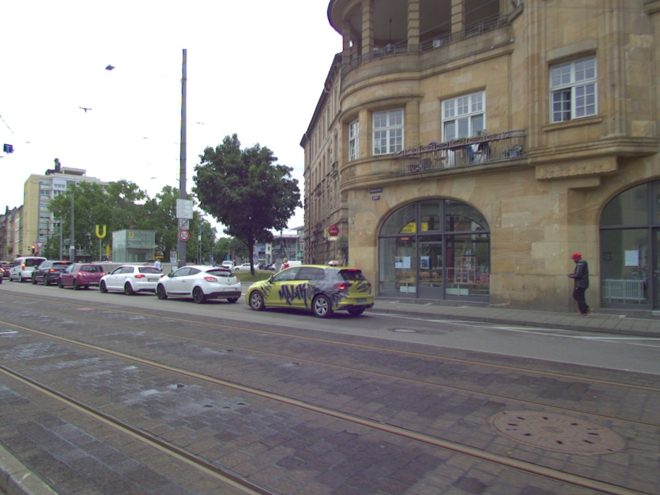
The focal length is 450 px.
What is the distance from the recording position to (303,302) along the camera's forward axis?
12496mm

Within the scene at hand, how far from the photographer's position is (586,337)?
9.62 m

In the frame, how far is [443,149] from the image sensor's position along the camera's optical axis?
16.6 m

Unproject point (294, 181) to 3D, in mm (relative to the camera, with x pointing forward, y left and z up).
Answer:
(43186, 3514, 6276)

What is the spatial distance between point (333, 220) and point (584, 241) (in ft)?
70.7

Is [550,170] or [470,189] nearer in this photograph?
[550,170]

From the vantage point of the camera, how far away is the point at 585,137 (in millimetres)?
13570

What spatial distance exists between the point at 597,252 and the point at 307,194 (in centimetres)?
3883

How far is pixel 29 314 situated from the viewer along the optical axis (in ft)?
36.8

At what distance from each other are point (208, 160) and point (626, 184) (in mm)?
29482

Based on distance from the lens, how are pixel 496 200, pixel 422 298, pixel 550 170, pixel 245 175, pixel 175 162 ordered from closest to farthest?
pixel 550 170 → pixel 496 200 → pixel 422 298 → pixel 175 162 → pixel 245 175

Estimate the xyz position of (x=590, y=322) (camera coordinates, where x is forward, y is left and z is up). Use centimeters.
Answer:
(1201, -652, -184)

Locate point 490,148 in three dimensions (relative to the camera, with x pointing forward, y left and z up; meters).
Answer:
(15.59, -5.32, 3.25)

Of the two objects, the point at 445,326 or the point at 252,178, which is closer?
the point at 445,326

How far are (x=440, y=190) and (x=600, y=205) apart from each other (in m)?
4.71

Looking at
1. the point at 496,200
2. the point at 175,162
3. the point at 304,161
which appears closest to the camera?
the point at 496,200

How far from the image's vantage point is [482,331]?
1021 centimetres

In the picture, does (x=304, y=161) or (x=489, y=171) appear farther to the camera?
(x=304, y=161)

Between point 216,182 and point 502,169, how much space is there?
22455mm

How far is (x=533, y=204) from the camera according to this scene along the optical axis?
48.0ft

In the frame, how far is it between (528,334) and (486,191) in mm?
6579

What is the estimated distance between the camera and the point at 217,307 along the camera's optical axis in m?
15.2

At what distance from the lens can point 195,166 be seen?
122ft
